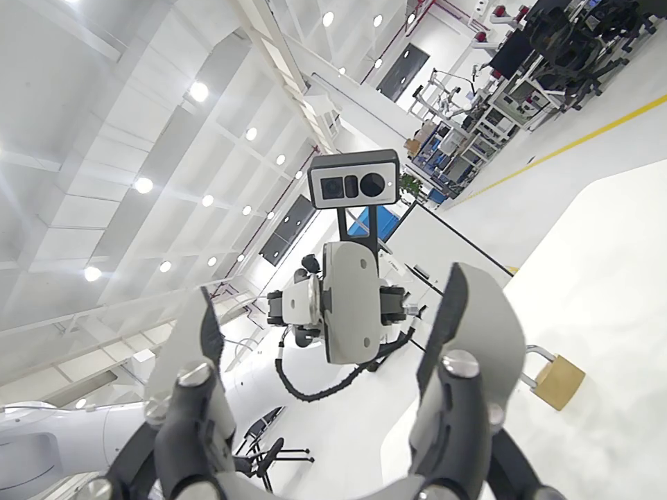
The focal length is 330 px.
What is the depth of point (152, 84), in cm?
287.0
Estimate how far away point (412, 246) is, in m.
2.00
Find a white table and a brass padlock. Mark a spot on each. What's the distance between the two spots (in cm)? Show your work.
White table: at (643, 324), depth ~ 27.0 cm
Brass padlock: at (559, 382), depth ~ 29.7 cm
Offset across the image ~ 8.0 cm
Depth offset = 29.7 - 27.0 = 2.7 cm
Distance = sqrt(offset across the image**2 + depth offset**2) = sqrt(8.0**2 + 2.7**2) = 8.4 cm
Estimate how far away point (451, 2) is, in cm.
552.2
